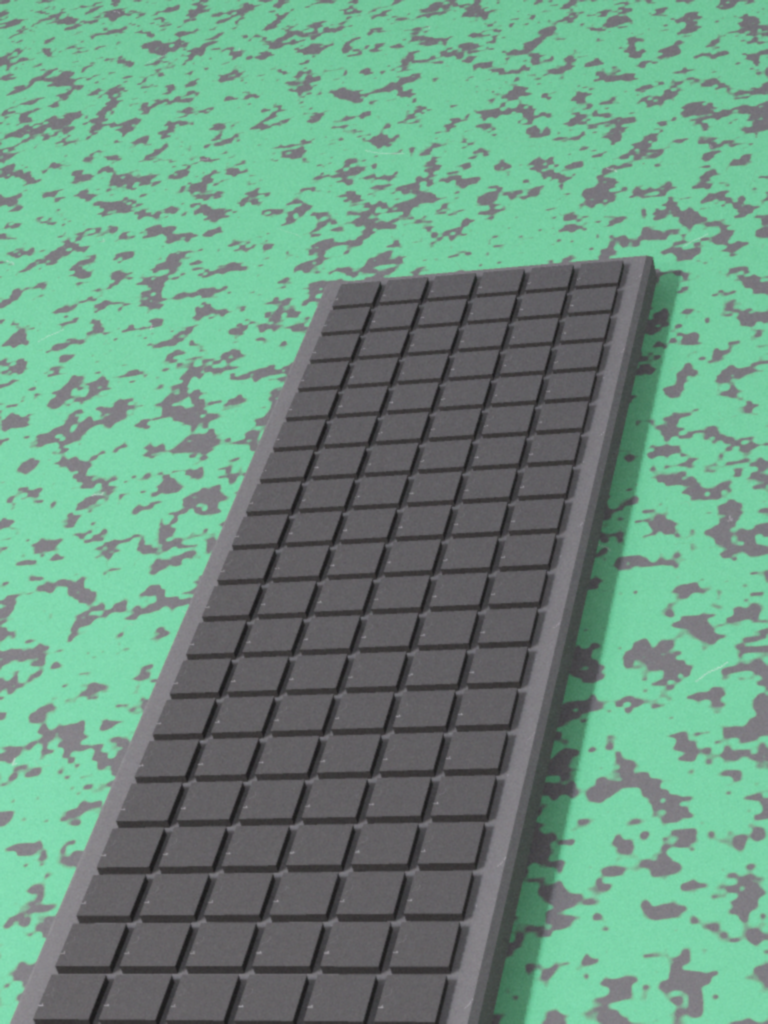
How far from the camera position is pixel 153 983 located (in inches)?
25.28

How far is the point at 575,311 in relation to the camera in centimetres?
88.0

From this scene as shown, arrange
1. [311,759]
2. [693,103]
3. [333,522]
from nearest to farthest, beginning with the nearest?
1. [311,759]
2. [333,522]
3. [693,103]

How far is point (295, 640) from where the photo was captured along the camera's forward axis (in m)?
0.754

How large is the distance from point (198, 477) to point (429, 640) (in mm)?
168

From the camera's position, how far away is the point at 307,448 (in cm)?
84.6

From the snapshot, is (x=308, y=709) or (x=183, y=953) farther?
(x=308, y=709)

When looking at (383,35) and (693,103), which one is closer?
(693,103)

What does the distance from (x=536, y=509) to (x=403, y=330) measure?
0.138 metres

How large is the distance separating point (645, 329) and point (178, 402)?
0.590 feet

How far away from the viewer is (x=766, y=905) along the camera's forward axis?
0.641 metres

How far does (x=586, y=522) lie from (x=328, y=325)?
0.176 m

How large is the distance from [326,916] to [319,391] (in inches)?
10.63

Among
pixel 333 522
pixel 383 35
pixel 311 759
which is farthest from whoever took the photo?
pixel 383 35

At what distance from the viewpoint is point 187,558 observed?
2.737ft

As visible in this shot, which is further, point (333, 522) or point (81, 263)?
point (81, 263)

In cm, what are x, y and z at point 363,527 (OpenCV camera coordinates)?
(-0.7, 0.5, 79.6)

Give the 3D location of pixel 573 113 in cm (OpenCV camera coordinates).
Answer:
(8.3, -17.4, 105.2)

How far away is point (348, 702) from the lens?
0.722 m

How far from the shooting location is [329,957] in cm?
63.6

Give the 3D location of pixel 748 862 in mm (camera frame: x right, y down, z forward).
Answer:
(99, 95, 655)

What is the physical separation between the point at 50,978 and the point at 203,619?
0.514ft

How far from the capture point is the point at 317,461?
2.739ft
